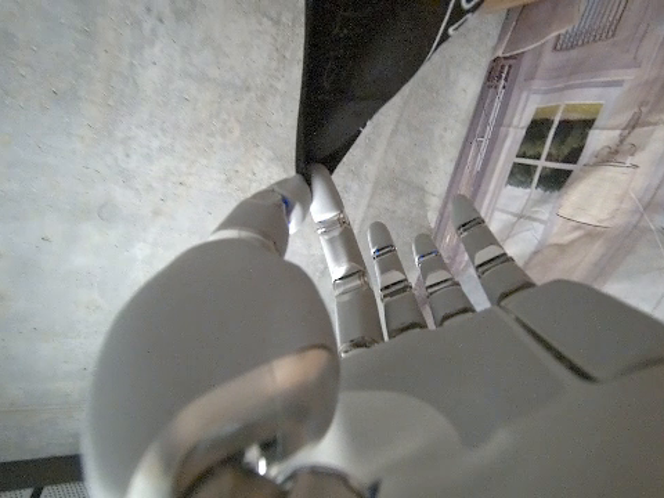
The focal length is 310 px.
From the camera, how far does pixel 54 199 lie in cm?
77.0

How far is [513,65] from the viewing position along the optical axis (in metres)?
0.785

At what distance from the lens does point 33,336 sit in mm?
855

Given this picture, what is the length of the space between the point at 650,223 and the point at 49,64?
1141 mm

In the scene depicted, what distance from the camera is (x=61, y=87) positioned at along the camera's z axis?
2.320 ft

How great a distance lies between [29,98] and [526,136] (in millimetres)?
1091

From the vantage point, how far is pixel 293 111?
844 millimetres

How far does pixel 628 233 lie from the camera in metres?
0.471

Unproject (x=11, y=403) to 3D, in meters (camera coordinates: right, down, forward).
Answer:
(-0.821, 0.370, 0.895)

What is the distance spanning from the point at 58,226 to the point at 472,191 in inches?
41.05

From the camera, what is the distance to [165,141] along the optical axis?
0.790 meters

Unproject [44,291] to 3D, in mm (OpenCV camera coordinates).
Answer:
(-683, 95, 828)

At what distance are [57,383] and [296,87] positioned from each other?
96.8cm

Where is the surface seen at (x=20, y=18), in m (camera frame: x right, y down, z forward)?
(-0.574, -0.394, 0.658)

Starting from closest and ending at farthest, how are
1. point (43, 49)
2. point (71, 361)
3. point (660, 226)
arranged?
point (660, 226)
point (43, 49)
point (71, 361)

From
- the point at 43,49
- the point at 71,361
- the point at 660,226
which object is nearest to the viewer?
the point at 660,226

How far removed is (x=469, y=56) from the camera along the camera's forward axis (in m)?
0.920

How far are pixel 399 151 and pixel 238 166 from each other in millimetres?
482

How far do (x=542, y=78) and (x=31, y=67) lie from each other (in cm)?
110.6

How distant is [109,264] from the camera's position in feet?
2.787

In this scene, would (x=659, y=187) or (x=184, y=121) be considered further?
(x=184, y=121)

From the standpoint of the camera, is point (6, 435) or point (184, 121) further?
point (6, 435)

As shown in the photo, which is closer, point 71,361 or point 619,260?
point 619,260
